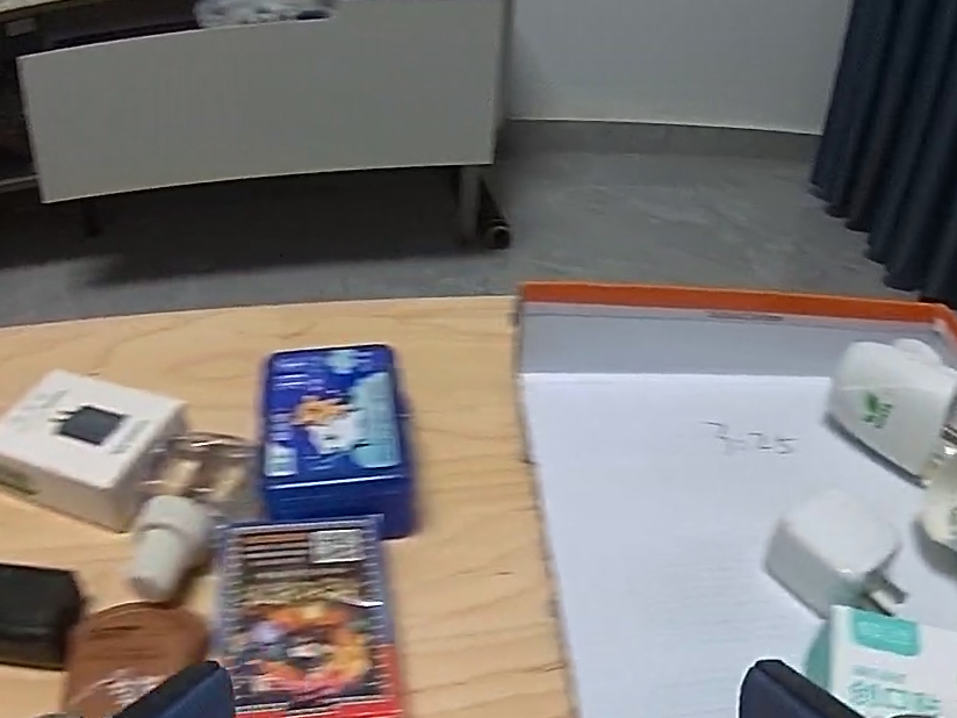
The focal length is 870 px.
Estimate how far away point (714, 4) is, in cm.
140.3
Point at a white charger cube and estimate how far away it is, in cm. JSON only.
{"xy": [834, 550], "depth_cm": 29.4}
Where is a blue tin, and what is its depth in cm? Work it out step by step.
Pixel: (338, 437)
Edge pixels: (259, 447), (411, 439)
Size in the image = √((411 − 259)² + (447 − 439)²) = 152 px
Real size ≈ 5.8 cm
Depth = focal length × real size ÷ size in the image = 870 × 5.8 ÷ 152 = 33.2 cm
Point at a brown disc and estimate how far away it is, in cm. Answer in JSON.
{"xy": [135, 652], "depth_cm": 26.2}
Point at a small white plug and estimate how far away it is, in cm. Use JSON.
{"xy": [170, 541], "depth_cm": 29.1}
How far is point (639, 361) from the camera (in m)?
0.41
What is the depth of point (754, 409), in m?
0.40
